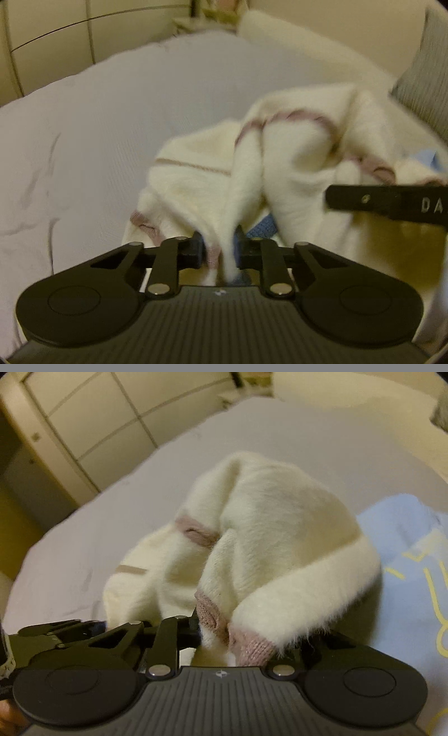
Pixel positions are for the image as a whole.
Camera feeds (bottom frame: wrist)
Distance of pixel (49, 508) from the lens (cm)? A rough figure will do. 220 cm
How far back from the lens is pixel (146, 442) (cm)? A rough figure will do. 171 cm
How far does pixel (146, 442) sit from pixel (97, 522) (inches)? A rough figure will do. 57 in
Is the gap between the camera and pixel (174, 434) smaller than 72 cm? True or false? False
